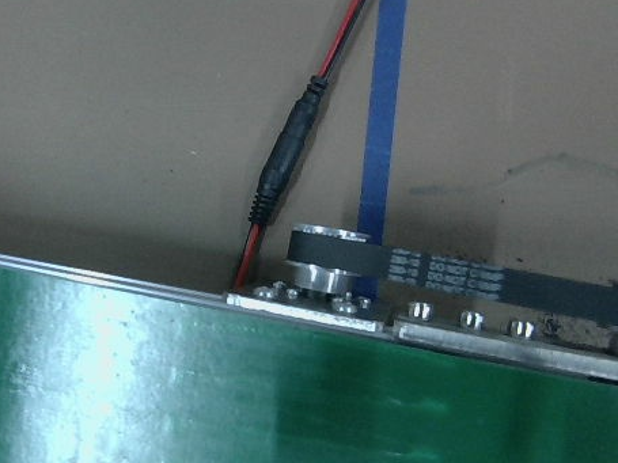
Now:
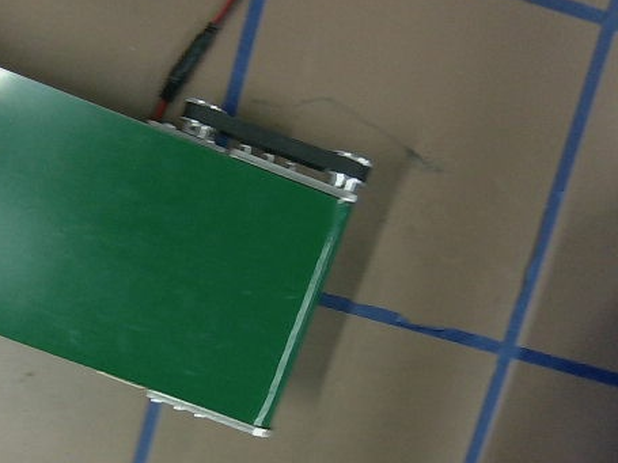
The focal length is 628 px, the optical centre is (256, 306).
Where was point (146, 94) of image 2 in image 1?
[228, 220]
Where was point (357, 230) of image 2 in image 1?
out of view
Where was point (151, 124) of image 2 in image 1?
[230, 300]
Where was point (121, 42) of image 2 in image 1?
[176, 147]
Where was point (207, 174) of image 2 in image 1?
[354, 379]
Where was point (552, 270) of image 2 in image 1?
out of view
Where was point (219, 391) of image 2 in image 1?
out of view
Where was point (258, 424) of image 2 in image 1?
out of view
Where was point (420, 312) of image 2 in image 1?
out of view
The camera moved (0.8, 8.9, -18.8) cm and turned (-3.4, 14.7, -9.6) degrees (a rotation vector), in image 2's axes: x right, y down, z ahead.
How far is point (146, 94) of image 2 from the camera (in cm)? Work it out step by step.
In image 1: (228, 220)
Lens distortion: small
Corrected for the turn = (228, 220) rotated by (3.4, -14.7, 9.6) degrees = (80, 159)
Parallax in x = 80 - 146 = -66 px
Pixels from centre = 80 - 256 = -176 px
Depth = (focal length * move right - pixels from centre * move ahead) / parallax = (628 * 0.8 - (-176) * (-18.8)) / (-66) = (502.4 - 3308.8) / (-66) = -2806.4 / (-66) = 42.5 cm
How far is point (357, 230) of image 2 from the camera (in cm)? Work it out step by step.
In image 1: out of view, so can't triangulate
Estimated depth: about 44.7 cm
